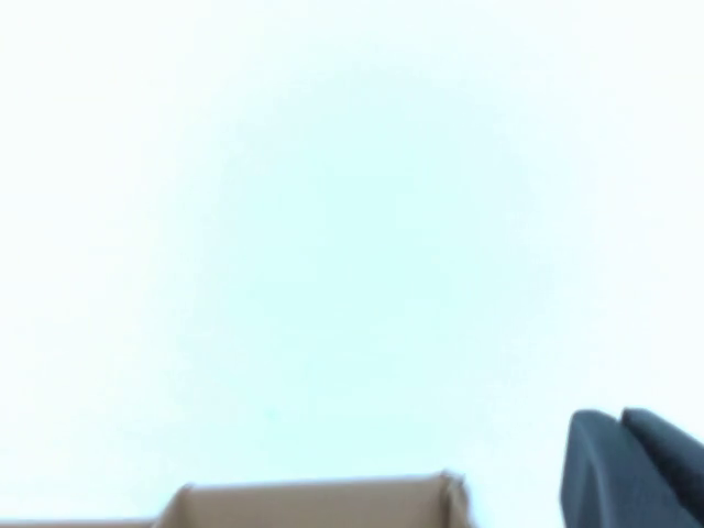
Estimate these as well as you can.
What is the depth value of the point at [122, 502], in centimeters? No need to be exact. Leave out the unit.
69

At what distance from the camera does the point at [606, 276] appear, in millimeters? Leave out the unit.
626

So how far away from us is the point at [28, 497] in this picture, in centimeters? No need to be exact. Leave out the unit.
69

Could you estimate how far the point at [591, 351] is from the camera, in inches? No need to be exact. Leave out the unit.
25

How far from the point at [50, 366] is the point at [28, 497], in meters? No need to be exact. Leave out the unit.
0.15

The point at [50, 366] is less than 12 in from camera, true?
No

